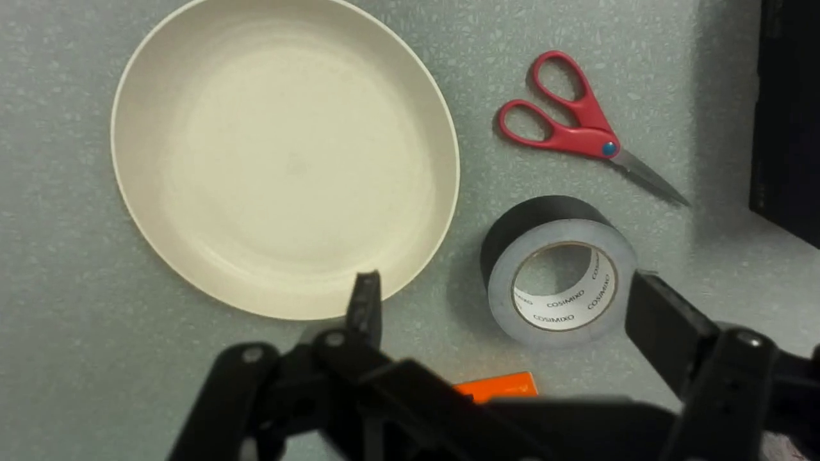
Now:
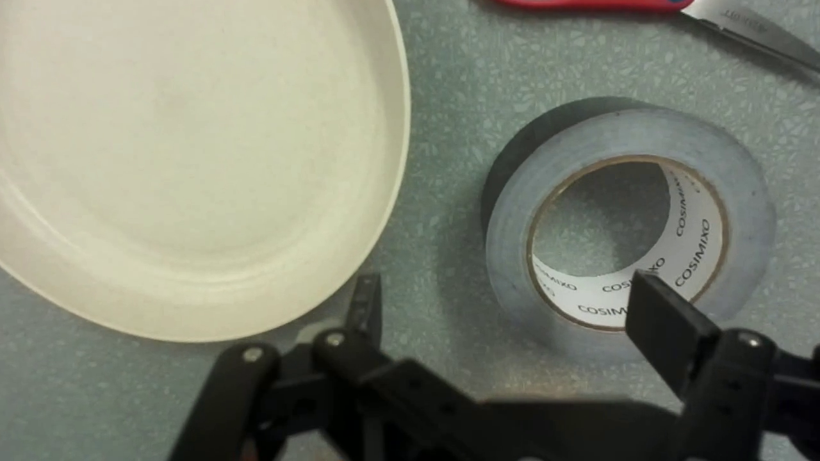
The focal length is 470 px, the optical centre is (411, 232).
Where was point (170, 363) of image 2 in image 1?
[251, 330]
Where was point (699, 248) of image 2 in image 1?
[602, 289]
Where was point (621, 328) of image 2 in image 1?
[558, 330]
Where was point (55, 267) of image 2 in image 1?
[194, 262]
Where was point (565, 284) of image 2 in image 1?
[526, 300]
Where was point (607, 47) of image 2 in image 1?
[567, 169]
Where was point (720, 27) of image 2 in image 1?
[628, 170]
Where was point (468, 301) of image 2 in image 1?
[464, 304]
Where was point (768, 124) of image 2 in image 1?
[648, 221]
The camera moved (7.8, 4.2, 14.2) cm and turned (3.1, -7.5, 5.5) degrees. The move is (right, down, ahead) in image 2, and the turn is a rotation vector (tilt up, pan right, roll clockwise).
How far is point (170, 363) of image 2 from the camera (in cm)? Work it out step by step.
Same point in image 1: (251, 330)
Lens distortion: small
Corrected for the turn = (251, 330) rotated by (-3.1, 7.5, -5.5) degrees = (326, 365)
Shift in x = 326 - 170 = 156 px
Pixels from centre = 326 - 411 = -85 px
Depth = (focal length * move right - pixels from centre * move ahead) / shift = (470 * 7.8 - (-85) * 14.2) / 156 = (3666 - (-1207)) / 156 = 4873 / 156 = 31.2 cm
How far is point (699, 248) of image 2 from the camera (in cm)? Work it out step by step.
Same point in image 1: (602, 289)
Lens distortion: small
Corrected for the turn = (602, 289) rotated by (-3.1, 7.5, -5.5) degrees = (686, 297)
Shift in y = 297 - 248 = 49 px
Pixels from centre = 297 - 232 = 65 px
Depth = (focal length * move down - pixels from centre * move ahead) / shift = (470 * 4.2 - 65 * 14.2) / 49 = (1974 - 923) / 49 = 1051 / 49 = 21.4 cm
